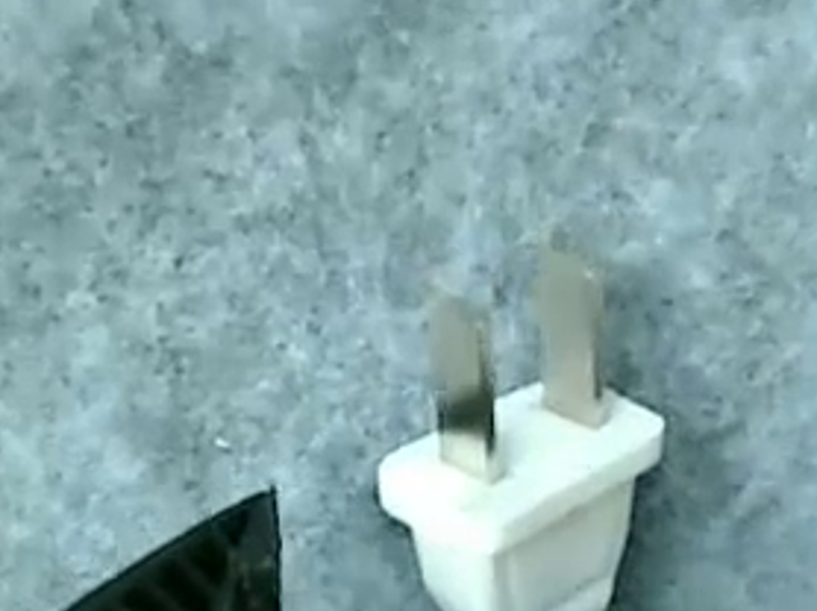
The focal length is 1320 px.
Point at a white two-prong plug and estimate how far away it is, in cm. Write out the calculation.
Pixel: (512, 497)
Endpoints: (379, 478), (623, 546)
Size in pixels = √((623 − 379)² + (546 − 478)²) = 253 px
Actual size ≈ 2.3 cm
Distance from the camera = focal length × actual size ÷ size in pixels = 1320 × 2.3 ÷ 253 = 12.0 cm
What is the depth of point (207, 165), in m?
0.122
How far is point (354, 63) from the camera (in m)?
0.118
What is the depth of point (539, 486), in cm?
11.5
